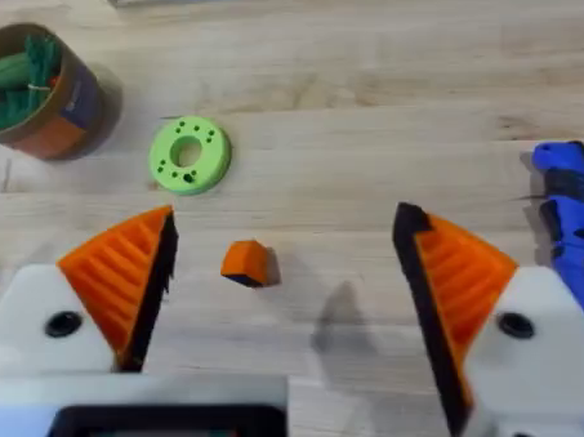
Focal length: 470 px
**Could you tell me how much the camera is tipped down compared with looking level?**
~71°

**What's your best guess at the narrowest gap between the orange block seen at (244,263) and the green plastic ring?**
~91 millimetres

